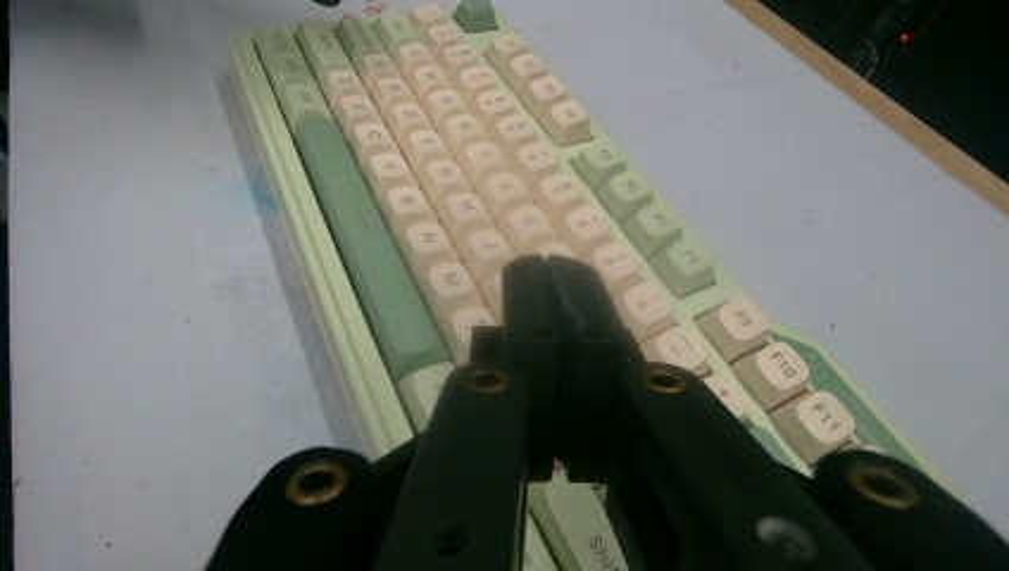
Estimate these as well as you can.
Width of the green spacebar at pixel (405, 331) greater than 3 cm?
no
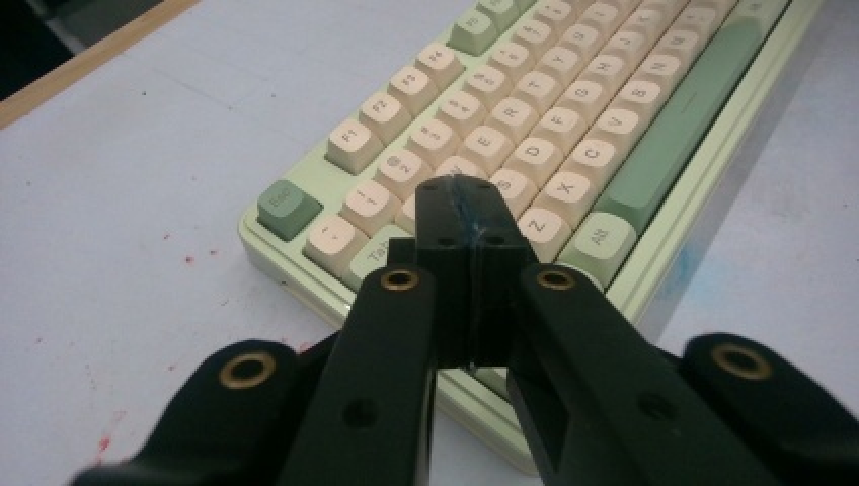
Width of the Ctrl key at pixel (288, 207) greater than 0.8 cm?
yes
